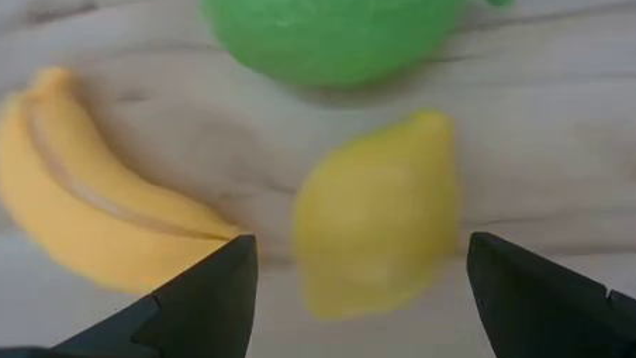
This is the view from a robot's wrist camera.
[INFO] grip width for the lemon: 0.044m
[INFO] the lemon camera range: 0.109m
